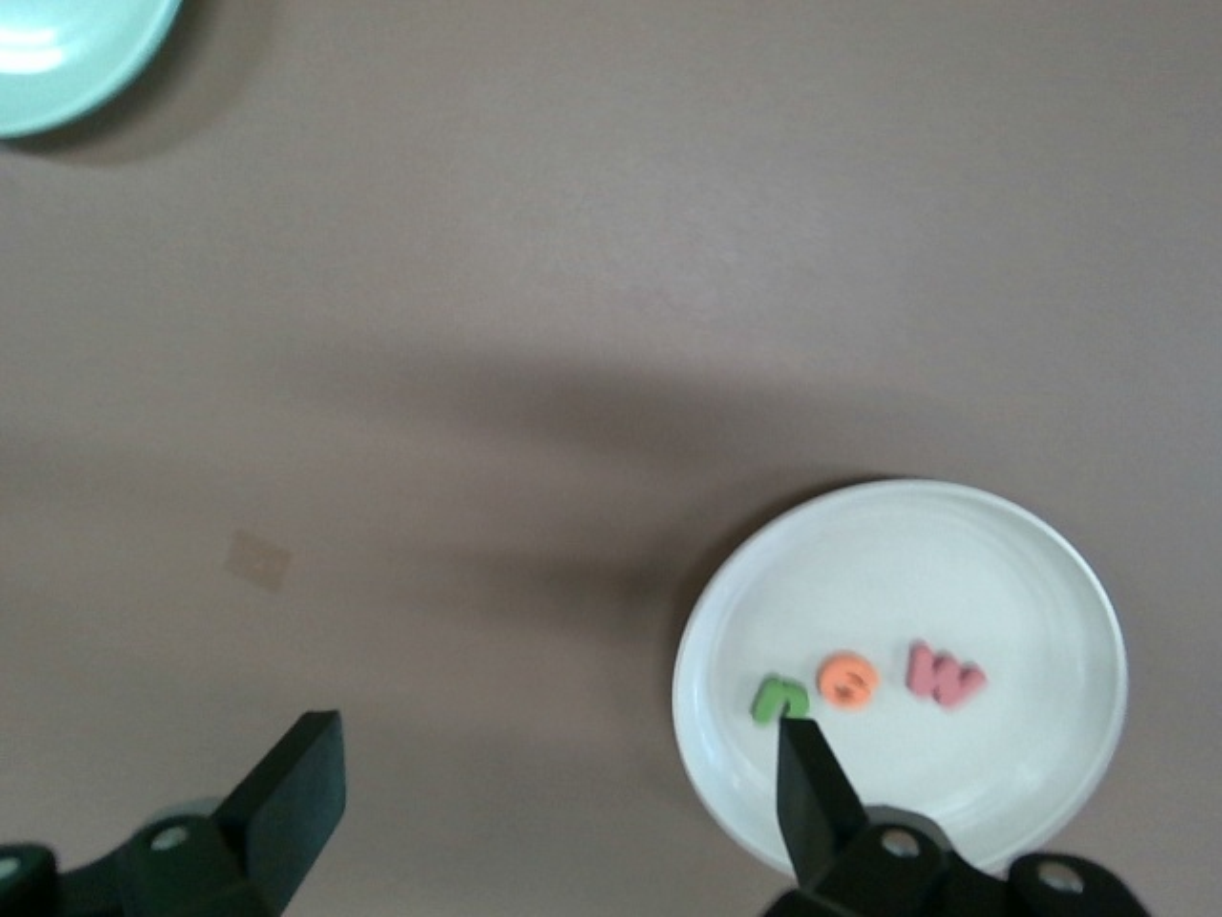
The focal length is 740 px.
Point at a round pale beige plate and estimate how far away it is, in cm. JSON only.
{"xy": [902, 673], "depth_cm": 34.5}
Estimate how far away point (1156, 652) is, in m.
0.339
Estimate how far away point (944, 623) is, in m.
0.339
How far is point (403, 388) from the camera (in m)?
0.337
